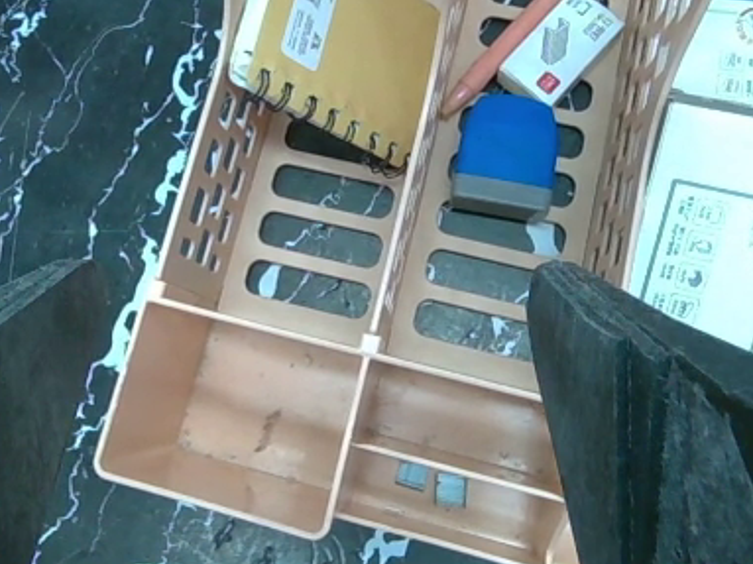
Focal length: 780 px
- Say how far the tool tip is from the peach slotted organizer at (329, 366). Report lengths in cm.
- ~21 cm.
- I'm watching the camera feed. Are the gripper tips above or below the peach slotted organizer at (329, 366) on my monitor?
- Above.
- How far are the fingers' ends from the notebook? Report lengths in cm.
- ~19 cm.
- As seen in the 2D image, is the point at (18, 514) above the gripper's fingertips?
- No.
